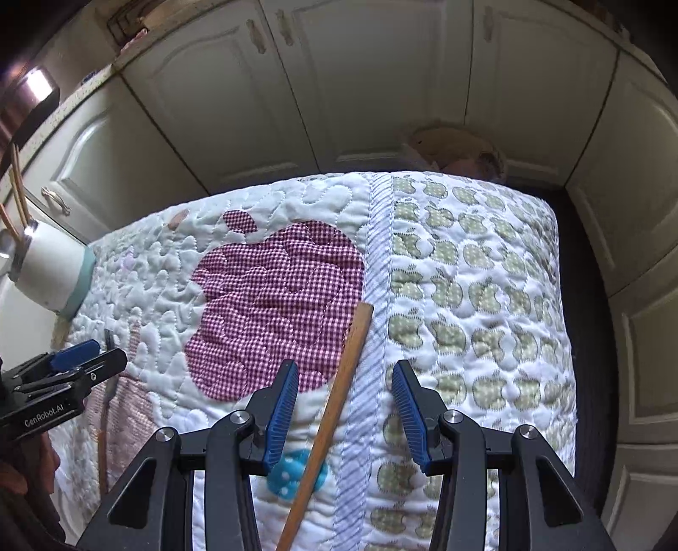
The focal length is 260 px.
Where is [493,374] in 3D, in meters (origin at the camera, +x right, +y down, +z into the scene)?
(0.079, 0.038, 0.114)

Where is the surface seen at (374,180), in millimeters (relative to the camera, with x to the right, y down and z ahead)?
(24, -87, 174)

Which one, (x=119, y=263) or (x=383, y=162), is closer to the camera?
(x=119, y=263)

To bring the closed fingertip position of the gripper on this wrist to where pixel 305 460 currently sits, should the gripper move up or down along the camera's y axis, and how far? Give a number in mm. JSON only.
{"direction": "down", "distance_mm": 46}

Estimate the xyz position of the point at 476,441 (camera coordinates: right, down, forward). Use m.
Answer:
(0.041, 0.042, 0.063)

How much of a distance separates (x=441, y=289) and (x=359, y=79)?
0.63 meters

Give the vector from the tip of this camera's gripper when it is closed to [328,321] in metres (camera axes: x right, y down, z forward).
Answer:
(-0.008, -0.025, 0.014)

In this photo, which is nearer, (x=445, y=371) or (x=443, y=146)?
(x=445, y=371)

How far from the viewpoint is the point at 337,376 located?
126 mm

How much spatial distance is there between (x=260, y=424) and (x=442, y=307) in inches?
4.21

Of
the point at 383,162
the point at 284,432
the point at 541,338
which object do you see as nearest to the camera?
the point at 284,432

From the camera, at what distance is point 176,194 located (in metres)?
0.71

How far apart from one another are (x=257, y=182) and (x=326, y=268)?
85.9cm

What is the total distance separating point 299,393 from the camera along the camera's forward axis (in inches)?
5.15

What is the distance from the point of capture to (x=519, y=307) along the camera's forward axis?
0.12m

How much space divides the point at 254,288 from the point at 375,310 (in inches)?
3.05

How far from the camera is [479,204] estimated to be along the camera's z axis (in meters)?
0.16

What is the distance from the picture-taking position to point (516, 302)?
0.13 meters

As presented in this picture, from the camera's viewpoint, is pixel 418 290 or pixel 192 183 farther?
pixel 192 183

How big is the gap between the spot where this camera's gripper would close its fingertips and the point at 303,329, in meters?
0.03

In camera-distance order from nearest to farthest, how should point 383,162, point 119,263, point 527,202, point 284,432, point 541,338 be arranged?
point 284,432
point 541,338
point 527,202
point 119,263
point 383,162

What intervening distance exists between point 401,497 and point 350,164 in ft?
2.77

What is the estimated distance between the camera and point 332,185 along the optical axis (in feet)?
0.58

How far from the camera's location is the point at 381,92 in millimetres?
505

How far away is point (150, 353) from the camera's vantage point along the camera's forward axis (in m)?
0.16

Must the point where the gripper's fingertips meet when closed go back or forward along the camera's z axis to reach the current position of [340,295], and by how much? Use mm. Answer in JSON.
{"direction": "forward", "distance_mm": 20}

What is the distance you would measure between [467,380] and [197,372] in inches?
6.30
